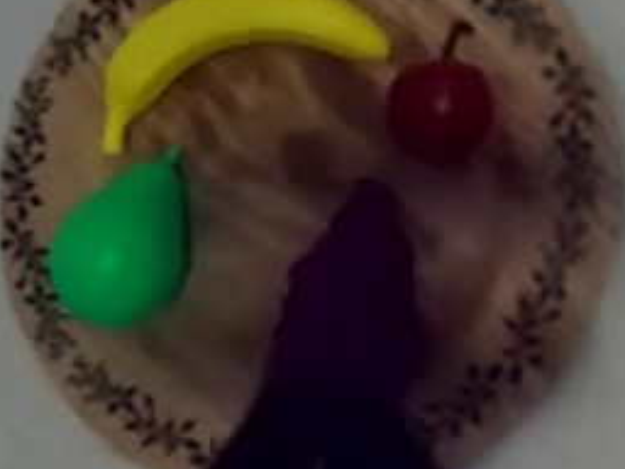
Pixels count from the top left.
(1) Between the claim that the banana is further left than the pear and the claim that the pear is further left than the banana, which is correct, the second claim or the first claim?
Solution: The second claim.
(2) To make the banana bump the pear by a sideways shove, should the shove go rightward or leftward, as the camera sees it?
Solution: Leftward.
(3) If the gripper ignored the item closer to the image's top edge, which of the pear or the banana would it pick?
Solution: The pear.
